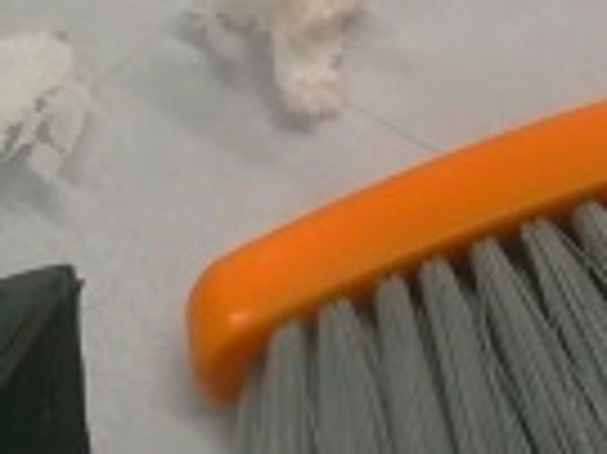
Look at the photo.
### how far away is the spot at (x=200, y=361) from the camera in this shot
145 mm

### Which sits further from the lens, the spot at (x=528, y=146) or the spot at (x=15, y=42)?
the spot at (x=15, y=42)

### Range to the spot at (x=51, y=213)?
173 mm

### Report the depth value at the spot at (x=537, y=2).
192 mm

